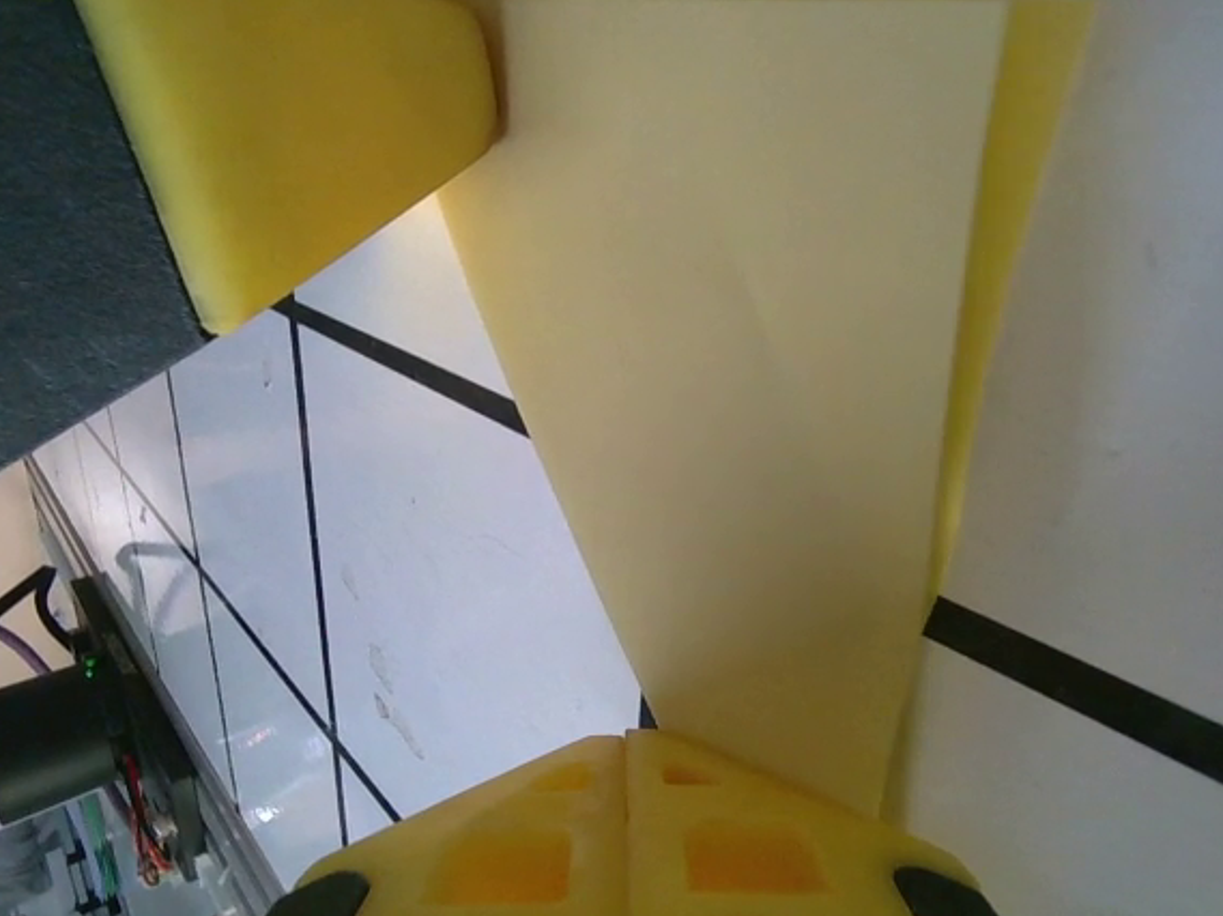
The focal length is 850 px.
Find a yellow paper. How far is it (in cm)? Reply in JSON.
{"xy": [712, 233], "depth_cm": 7.5}
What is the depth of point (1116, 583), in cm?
5.6
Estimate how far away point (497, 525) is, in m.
0.12
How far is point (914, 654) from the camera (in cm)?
7.0
